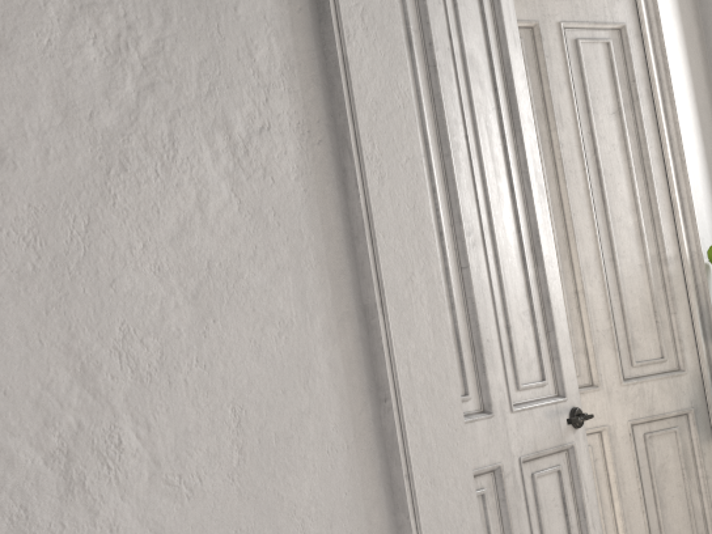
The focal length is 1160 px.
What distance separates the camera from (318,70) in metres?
3.49

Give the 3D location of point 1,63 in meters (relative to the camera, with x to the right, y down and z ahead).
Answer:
(-0.79, -0.45, 2.66)

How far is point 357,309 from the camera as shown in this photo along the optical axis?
3.42 m

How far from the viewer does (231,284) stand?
10.0 feet

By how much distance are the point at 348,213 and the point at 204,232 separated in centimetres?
58

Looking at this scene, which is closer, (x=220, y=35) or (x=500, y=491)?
(x=220, y=35)

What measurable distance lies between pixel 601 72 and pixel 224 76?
98.4 inches

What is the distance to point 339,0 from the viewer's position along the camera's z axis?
11.8 ft

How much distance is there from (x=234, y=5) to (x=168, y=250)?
30.6 inches

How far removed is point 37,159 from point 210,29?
0.71m

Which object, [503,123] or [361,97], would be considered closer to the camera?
[361,97]

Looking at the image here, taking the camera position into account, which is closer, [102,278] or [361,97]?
[102,278]

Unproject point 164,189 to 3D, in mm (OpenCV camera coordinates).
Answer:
(-478, -195, 2951)

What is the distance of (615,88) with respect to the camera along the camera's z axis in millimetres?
5206

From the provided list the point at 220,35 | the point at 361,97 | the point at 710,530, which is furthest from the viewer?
the point at 710,530

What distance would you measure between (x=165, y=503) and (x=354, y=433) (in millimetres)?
702

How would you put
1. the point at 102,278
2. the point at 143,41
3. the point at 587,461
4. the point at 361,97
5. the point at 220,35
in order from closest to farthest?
the point at 102,278 < the point at 143,41 < the point at 220,35 < the point at 361,97 < the point at 587,461

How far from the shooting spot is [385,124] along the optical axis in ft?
12.1

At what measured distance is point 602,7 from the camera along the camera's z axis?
17.1ft

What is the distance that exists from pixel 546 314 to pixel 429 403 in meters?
0.87

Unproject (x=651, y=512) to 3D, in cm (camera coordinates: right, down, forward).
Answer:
(127, 106, 491)

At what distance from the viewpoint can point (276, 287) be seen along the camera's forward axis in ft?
10.5

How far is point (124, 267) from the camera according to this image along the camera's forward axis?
2812mm
